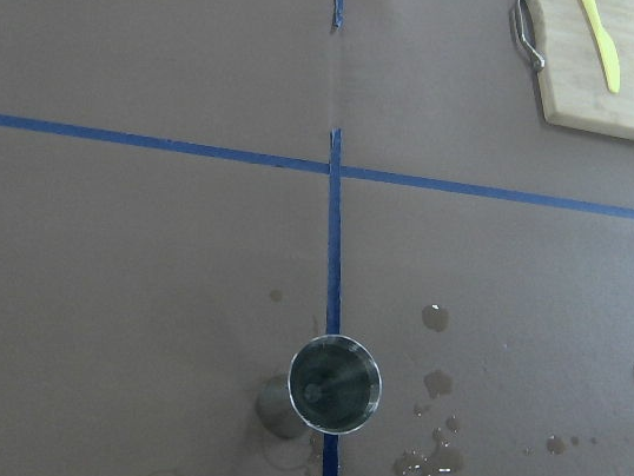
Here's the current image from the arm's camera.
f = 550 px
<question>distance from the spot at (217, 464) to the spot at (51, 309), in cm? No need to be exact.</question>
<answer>15 centimeters</answer>
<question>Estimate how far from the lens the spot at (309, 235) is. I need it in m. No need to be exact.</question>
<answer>0.43 meters</answer>
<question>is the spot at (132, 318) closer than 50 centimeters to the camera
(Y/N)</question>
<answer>Y</answer>
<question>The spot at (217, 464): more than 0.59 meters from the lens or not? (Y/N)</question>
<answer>N</answer>
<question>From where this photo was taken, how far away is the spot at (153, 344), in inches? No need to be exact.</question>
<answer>14 inches</answer>
